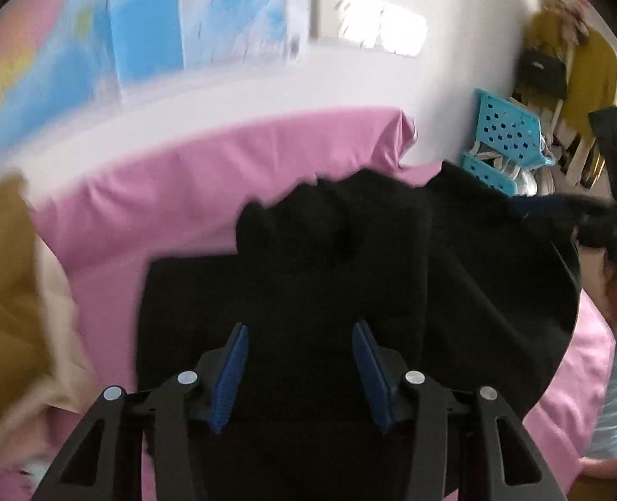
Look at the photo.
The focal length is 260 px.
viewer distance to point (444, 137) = 55.0 centimetres
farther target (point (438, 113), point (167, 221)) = point (438, 113)
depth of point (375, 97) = 36.5 centimetres
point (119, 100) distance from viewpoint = 17.3 centimetres
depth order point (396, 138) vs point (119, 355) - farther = point (396, 138)
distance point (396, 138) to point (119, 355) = 50.2 centimetres
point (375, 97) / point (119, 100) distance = 36.6 centimetres
